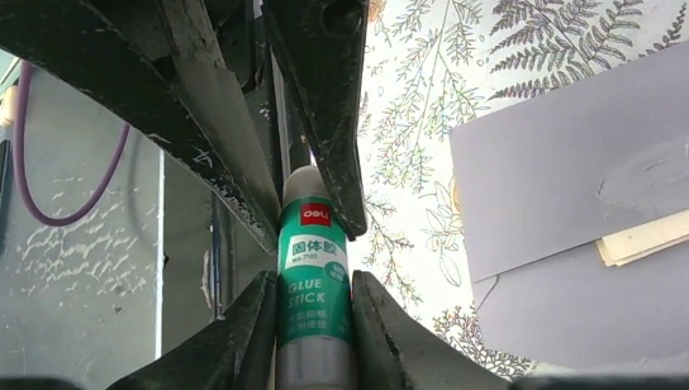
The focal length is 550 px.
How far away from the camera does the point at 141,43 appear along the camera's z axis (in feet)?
0.324

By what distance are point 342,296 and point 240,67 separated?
0.358 meters

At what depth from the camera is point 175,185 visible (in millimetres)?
461

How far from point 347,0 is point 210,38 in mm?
60

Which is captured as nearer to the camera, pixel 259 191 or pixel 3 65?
pixel 259 191

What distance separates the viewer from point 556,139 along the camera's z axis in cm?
29.2

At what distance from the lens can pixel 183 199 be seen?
449mm

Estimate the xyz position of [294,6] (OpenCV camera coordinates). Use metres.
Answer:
(-0.009, -0.033, 0.096)

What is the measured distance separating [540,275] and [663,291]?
0.173ft

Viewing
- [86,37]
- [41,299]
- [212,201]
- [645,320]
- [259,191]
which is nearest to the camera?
[86,37]

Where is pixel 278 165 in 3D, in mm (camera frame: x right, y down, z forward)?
(-50, -22, 406)

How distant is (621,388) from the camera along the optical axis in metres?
0.033

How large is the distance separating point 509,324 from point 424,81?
0.161 metres

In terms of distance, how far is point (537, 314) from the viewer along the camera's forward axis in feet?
0.884

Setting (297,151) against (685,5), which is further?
(297,151)

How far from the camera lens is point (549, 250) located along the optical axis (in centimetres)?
27.6

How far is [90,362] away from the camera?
456mm

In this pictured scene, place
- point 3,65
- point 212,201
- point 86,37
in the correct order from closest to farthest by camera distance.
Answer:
point 86,37
point 212,201
point 3,65

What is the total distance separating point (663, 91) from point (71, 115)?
1.926 feet

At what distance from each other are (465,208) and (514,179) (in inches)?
1.20

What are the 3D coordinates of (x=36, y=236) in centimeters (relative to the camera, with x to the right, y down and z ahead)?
(-33.9, 4.5, 58.1)

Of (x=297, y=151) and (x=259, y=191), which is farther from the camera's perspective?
(x=297, y=151)

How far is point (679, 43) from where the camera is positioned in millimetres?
273
